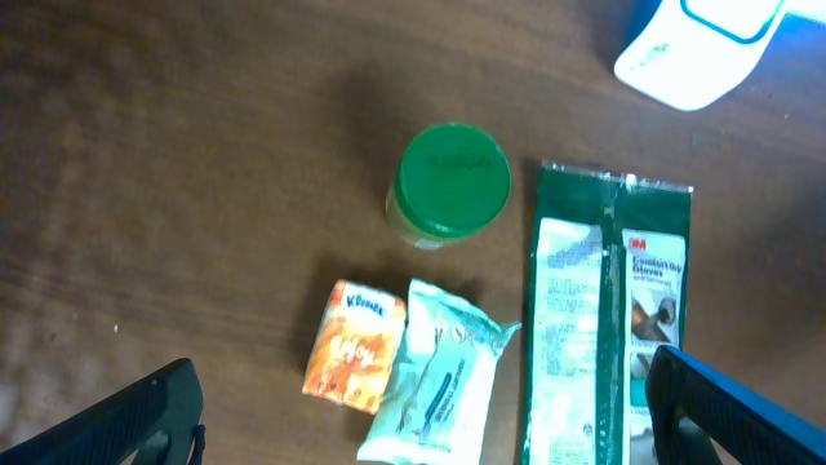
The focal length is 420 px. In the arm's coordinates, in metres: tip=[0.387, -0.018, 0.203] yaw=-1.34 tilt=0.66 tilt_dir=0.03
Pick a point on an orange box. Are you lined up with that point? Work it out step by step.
Orange box: at (363, 323)
Going straight down, the gripper lands at: (368, 337)
Gap right in the picture ≈ -0.004 m
Gap up in the picture ≈ 0.009 m
Picture right, in the arm's axes = (cos(yaw), sin(yaw)) = (cos(-1.34), sin(-1.34)) = (0.229, -0.973)
Picture up, in the arm's axes = (-sin(yaw), cos(yaw)) = (0.973, 0.229)
Move = gap right × picture right + gap up × picture up = -0.004 × (0.229, -0.973) + 0.009 × (0.973, 0.229) = (0.008, 0.006) m
Target = tip + move = (0.387, -0.018) + (0.008, 0.006) = (0.395, -0.012) m
Distance to move = √(0.008² + 0.006²) = 0.010 m
Lined up (within 0.02 m)? 0.010 < 0.02, so yes
